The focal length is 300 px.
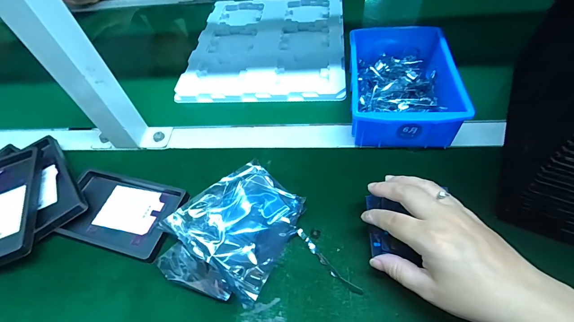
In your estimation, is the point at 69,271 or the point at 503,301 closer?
the point at 503,301

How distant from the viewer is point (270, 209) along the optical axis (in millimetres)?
346

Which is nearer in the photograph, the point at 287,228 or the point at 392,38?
the point at 287,228

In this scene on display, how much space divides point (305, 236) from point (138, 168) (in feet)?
0.856

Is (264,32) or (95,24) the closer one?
(264,32)

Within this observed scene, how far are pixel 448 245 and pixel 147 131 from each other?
1.361 ft

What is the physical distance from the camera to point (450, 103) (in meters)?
0.375

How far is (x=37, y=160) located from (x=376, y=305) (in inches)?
18.15

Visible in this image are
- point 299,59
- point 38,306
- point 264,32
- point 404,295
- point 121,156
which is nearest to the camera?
point 404,295

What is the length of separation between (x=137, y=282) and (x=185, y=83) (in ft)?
1.069

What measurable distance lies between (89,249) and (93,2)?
0.703 m

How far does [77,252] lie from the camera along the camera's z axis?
1.146ft

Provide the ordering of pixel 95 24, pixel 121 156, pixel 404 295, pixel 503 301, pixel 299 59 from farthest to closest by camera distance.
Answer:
pixel 95 24
pixel 299 59
pixel 121 156
pixel 404 295
pixel 503 301

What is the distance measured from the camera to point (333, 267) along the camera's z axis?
310 millimetres

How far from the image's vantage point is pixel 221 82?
0.521 m

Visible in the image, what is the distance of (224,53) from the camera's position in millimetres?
569

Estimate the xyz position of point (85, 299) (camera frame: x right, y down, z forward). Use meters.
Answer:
(-0.212, 0.146, 0.317)

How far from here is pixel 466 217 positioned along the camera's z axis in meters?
0.242

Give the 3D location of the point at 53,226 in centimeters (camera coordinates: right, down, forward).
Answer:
(-27.5, 7.7, 35.5)

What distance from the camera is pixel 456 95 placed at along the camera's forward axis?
1.211 feet

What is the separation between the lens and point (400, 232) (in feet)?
0.799

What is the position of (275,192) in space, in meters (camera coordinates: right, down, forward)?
(-0.013, 0.037, 0.356)

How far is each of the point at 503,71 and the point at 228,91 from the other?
45.3cm
